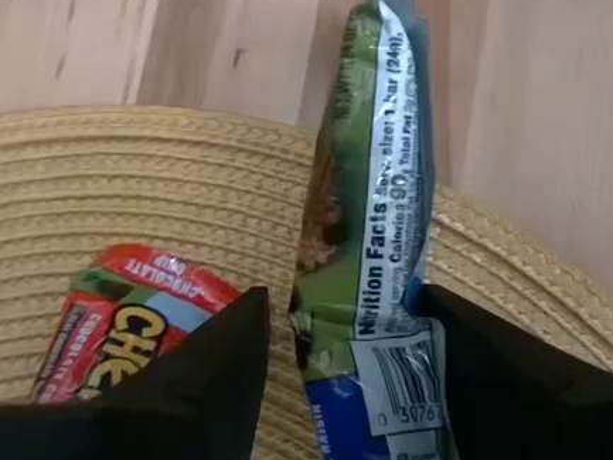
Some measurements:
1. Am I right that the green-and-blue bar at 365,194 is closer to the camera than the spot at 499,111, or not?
Yes.
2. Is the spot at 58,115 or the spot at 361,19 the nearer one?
spot at 361,19
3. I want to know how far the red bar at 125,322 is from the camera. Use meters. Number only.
0.100
